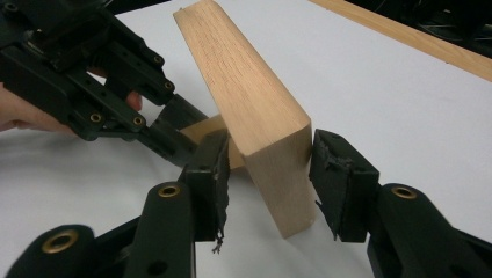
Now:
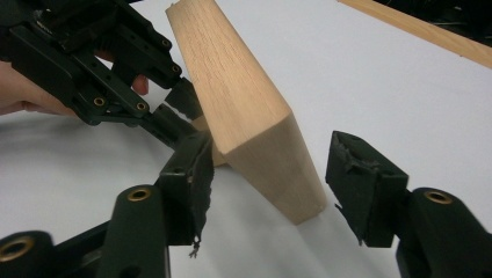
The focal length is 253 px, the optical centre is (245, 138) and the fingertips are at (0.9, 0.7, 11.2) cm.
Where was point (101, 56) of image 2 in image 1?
[94, 72]
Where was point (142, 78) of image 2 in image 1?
[135, 94]
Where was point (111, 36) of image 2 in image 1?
[104, 53]
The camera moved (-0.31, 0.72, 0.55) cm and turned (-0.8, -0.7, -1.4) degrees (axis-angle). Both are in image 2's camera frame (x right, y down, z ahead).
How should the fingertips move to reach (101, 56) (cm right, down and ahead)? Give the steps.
Match in image 1: (94, 72)
Lens distortion: small
Corrected for the turn = (94, 72) rotated by (0.8, 0.7, 1.4) degrees = (99, 65)
Parallax in y = 65 - 56 = 9 px, too small to triangulate
Estimated depth ≈ 17.8 cm
Right of the camera = (x - centre x) · depth / focal length = (101 - 245) · 17.8 / 253 = -10.1 cm
Down from the camera = (y - centre y) · depth / focal length = (56 - 138) · 17.8 / 253 = -5.8 cm
Offset = (right, down, depth) - fingertips = (-10.1, -5.8, 17.8) - (0.9, 0.7, 11.2) = (-11.0, -6.5, 6.6) cm
Between the fingers? no
